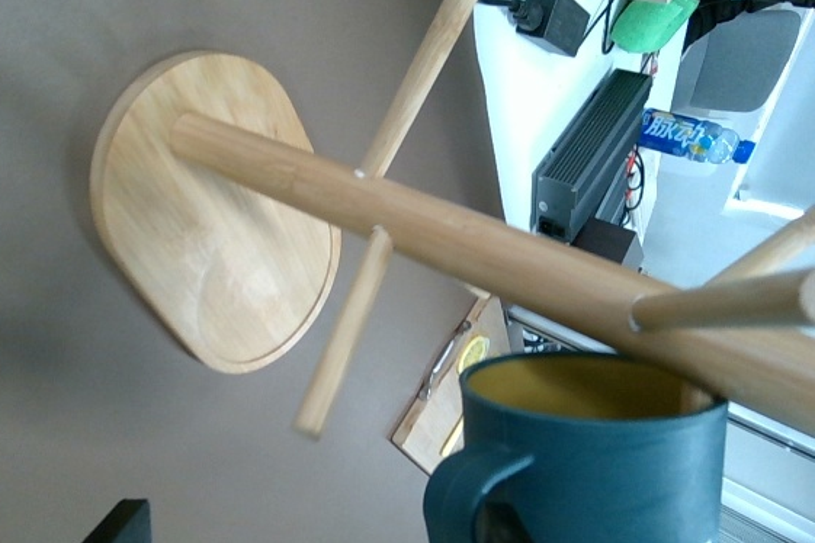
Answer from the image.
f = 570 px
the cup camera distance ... 14.5 centimetres.
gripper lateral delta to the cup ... Right by 7.7 centimetres.
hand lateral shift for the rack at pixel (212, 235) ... Left by 6.9 centimetres.
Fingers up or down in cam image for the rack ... Up.
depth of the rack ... 31.4 centimetres.
